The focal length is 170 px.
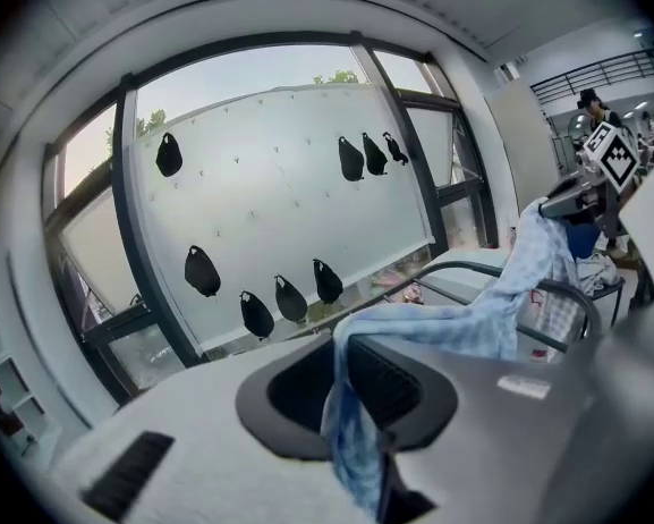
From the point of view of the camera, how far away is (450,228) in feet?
4.684

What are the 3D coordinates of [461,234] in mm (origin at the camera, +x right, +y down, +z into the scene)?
(1419, -276, 1497)

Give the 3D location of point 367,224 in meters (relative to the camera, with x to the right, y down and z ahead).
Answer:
(0.238, -0.221, 0.965)

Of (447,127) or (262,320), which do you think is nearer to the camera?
(262,320)

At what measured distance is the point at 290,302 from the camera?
34.77 inches

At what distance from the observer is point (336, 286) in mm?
926

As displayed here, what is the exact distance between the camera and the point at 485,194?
4.020 feet

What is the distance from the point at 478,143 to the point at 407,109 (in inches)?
32.90

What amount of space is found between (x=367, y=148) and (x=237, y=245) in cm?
92.3

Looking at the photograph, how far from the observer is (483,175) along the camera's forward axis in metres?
1.160

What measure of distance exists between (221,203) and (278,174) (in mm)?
319

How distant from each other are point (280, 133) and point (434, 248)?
1227mm

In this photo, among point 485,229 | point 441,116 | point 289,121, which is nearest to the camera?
point 289,121

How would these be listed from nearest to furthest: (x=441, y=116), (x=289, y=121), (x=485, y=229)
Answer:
(x=289, y=121)
(x=441, y=116)
(x=485, y=229)

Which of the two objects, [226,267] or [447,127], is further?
[447,127]

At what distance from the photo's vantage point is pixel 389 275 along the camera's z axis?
124.2 centimetres

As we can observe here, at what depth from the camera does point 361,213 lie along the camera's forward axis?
0.943 m

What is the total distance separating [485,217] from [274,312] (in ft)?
6.789

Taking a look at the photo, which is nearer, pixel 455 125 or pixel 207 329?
pixel 207 329

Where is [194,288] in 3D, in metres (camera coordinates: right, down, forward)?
(-0.676, 0.144, 0.761)

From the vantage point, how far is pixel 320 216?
88.3cm

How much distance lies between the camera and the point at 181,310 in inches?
29.72

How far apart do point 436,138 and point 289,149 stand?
1.238 m
